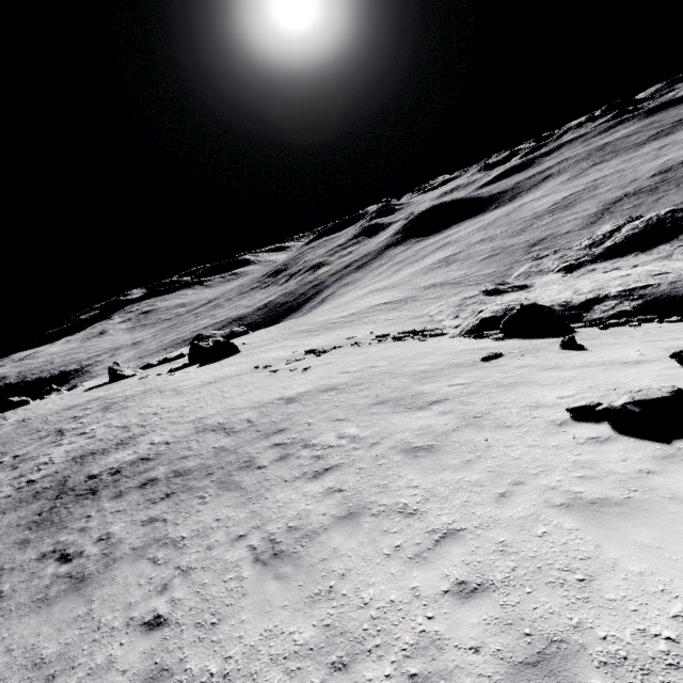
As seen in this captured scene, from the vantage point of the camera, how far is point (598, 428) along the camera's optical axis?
23.1 feet

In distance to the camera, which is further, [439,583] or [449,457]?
[449,457]

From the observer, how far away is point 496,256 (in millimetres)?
59938

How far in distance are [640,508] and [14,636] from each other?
41.1 ft

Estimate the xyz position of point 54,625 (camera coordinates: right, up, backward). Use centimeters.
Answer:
(-623, -618, -742)

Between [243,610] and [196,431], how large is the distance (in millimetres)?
10987

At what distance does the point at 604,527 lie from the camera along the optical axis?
15.7 feet

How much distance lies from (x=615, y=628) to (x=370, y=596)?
10.2 feet

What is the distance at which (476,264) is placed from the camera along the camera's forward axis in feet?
198

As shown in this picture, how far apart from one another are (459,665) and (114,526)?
1071 centimetres

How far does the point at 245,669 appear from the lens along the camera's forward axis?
500 cm

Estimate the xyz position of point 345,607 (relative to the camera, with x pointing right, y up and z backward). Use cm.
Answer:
(6, -412, -529)

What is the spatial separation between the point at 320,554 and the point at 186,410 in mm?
15540

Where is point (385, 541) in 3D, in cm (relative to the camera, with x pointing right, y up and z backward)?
(82, -368, -629)

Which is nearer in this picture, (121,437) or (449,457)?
(449,457)

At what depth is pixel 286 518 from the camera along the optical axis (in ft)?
26.2

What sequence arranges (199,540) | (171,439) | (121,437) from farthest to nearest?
(121,437) → (171,439) → (199,540)

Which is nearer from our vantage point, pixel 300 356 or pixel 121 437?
pixel 121 437

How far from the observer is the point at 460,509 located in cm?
627

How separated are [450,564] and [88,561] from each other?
9716 mm

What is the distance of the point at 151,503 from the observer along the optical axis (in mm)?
10977

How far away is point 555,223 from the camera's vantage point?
64.1 metres

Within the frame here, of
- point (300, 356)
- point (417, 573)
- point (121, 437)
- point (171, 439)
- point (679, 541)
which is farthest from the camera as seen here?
point (300, 356)
